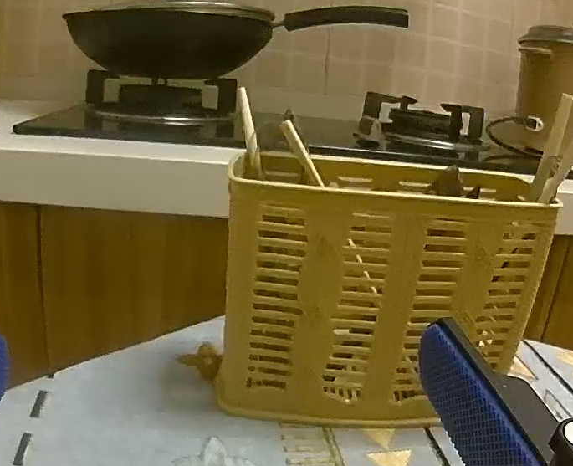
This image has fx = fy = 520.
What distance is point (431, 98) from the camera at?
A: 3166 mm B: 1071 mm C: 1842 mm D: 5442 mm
B
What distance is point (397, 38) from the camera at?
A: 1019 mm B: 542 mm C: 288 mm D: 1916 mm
A
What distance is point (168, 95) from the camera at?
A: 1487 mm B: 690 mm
B
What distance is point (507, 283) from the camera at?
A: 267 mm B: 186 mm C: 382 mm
A
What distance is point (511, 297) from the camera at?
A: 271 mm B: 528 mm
A
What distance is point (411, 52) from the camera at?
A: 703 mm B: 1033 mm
B
